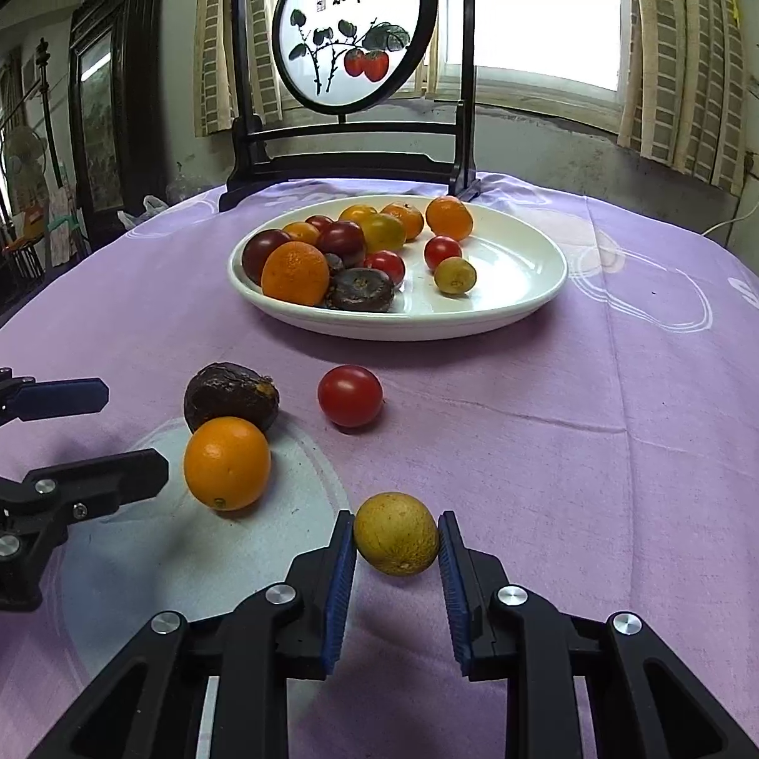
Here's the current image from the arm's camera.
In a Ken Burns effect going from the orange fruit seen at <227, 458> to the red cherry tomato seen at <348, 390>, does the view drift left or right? right
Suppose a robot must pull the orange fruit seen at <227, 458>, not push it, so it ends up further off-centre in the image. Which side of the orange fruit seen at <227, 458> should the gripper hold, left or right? left
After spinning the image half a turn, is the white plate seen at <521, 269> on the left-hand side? yes
